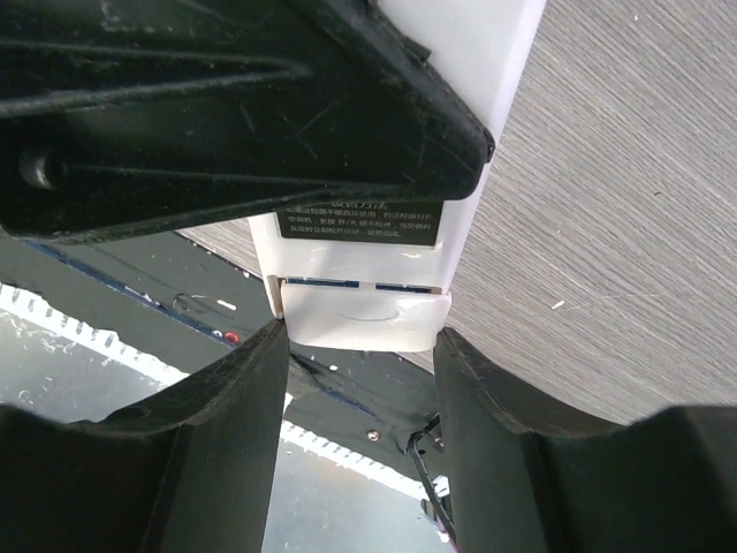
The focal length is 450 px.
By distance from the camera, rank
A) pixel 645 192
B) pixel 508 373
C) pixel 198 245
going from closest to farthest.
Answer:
pixel 508 373 < pixel 645 192 < pixel 198 245

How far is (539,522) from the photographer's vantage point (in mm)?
60

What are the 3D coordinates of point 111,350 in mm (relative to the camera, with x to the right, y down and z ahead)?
(-191, 55, 329)

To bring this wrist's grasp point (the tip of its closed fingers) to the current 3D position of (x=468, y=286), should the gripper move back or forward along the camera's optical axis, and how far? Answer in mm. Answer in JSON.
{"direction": "forward", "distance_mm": 139}

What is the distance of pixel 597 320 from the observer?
299 mm

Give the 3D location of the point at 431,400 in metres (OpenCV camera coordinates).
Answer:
(0.047, 0.095, 0.345)

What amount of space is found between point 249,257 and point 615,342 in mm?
253

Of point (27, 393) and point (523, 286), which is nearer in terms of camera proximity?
point (523, 286)

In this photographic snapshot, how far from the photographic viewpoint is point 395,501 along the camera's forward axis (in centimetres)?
41.2

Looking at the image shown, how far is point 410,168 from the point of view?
7.5cm

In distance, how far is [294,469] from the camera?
1.290ft

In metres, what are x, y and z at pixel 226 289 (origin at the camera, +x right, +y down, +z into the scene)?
(-0.095, 0.009, 0.298)

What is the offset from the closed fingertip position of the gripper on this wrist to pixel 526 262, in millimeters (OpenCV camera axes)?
(99, -27, 128)

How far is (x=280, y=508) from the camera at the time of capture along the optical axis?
0.42 metres

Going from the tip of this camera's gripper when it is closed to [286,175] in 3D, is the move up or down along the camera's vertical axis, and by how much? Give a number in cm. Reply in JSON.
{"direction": "up", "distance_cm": 3.5}

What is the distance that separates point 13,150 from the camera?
66 mm

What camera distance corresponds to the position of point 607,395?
1.099ft

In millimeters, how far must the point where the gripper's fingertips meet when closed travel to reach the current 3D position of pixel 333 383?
199

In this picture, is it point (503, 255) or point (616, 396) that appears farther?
point (616, 396)

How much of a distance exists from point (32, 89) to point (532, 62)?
218 millimetres

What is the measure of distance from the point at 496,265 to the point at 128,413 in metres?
0.24

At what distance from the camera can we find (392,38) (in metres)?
0.06

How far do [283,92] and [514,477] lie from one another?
6.3cm

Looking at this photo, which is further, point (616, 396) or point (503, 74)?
point (616, 396)

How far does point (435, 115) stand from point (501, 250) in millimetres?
218

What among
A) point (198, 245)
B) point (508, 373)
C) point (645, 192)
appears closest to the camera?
point (508, 373)

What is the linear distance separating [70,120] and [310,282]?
2.92 inches
